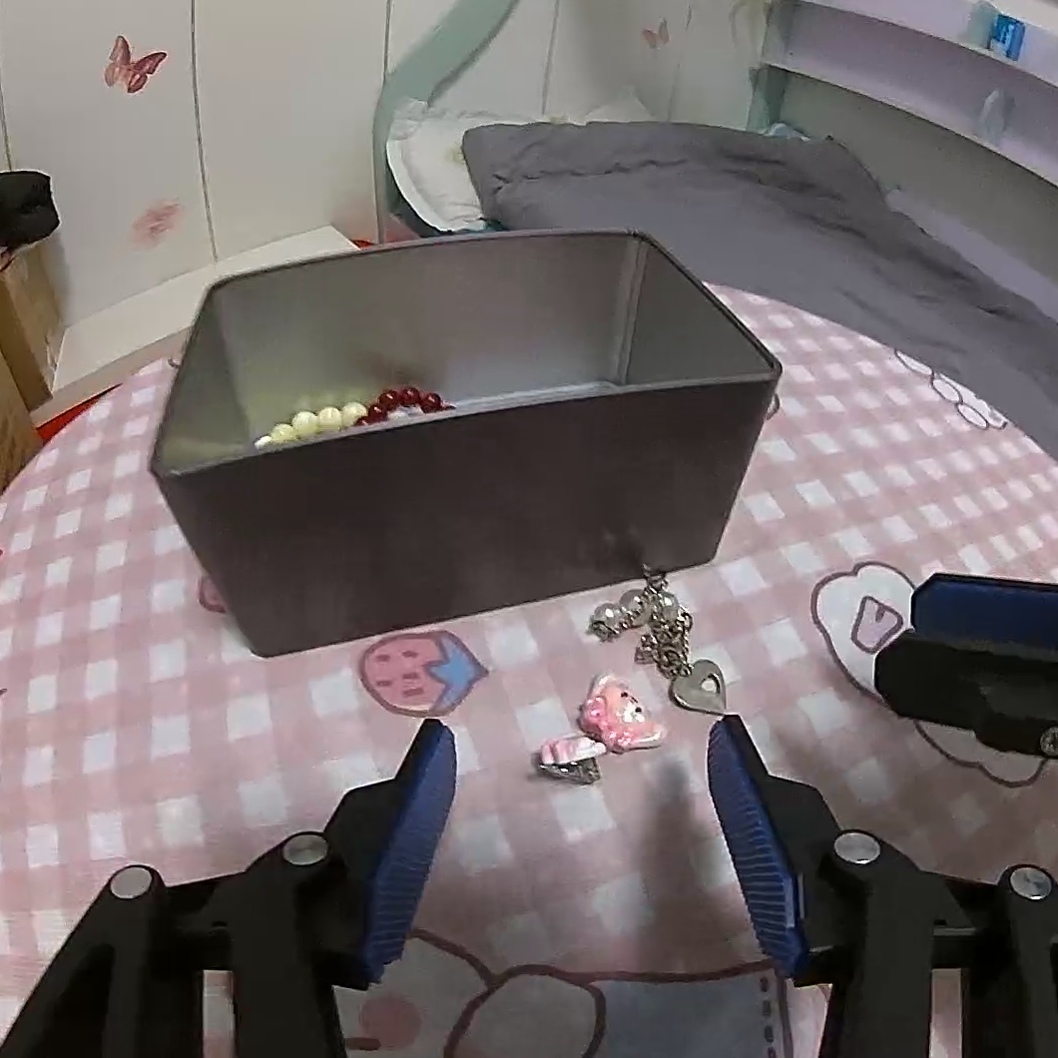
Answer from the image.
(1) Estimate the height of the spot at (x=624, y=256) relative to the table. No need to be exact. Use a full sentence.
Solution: Relative to the table, the height of the spot at (x=624, y=256) is 57 millimeters.
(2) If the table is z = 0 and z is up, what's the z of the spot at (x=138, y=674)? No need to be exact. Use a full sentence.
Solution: Measured up from the table, the spot at (x=138, y=674) is at 0 millimeters.
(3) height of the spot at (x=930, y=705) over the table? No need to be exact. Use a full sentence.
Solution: The spot at (x=930, y=705) is 49 millimeters above the table.
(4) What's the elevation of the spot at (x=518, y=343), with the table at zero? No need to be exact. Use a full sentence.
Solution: The spot at (x=518, y=343) is 24 millimeters above the table.
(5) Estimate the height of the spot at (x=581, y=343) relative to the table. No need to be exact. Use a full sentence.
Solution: Relative to the table, the height of the spot at (x=581, y=343) is 21 millimeters.
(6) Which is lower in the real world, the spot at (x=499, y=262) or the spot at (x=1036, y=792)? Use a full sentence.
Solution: Of the spot at (x=499, y=262) and the spot at (x=1036, y=792), the spot at (x=1036, y=792) is lower.
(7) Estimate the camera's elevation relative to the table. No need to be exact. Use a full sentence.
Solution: The lens's height over the table is 138 millimeters.
